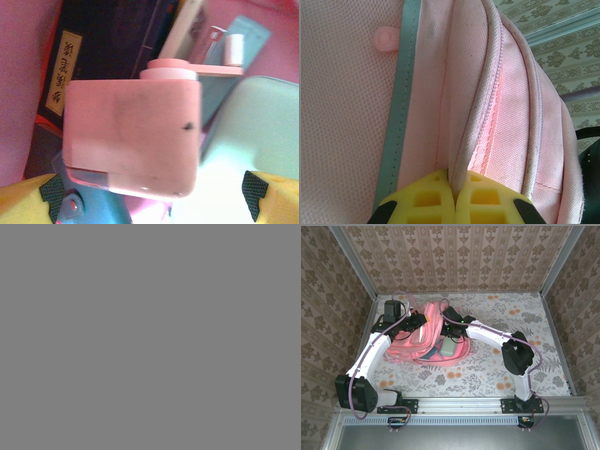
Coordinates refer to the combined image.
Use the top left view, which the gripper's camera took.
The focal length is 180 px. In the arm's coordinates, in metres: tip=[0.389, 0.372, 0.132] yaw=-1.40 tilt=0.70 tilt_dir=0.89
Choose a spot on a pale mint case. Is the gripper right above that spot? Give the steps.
Pale mint case: at (261, 135)
Where the gripper would land: (153, 181)
Error right in the image ≈ 0.051 m
Error up in the image ≈ 0.021 m
Image right, in the arm's axes = (cos(yaw), sin(yaw)) = (cos(-1.40), sin(-1.40)) = (0.170, -0.985)
Image up, in the arm's axes = (-sin(yaw), cos(yaw)) = (0.985, 0.170)
Move = error right × image right + error up × image up = 0.051 × (0.170, -0.985) + 0.021 × (0.985, 0.170) = (0.029, -0.047) m
Target = tip + move = (0.389, 0.372) + (0.029, -0.047) = (0.418, 0.325) m
Distance to move = √(0.029² + (-0.047)²) = 0.055 m
Lined up (within 0.02 m)? 0.055 ≥ 0.02, so no
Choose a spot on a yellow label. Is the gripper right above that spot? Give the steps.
Yellow label: at (70, 50)
Where the gripper would land: (153, 181)
Error right in the image ≈ -0.121 m
Error up in the image ≈ 0.110 m
Image right, in the arm's axes = (cos(yaw), sin(yaw)) = (cos(-1.40), sin(-1.40)) = (0.170, -0.985)
Image up, in the arm's axes = (-sin(yaw), cos(yaw)) = (0.985, 0.170)
Move = error right × image right + error up × image up = -0.121 × (0.170, -0.985) + 0.110 × (0.985, 0.170) = (0.088, 0.138) m
Target = tip + move = (0.389, 0.372) + (0.088, 0.138) = (0.477, 0.510) m
Distance to move = √(0.088² + 0.138²) = 0.164 m
Lined up (within 0.02 m)? 0.164 ≥ 0.02, so no
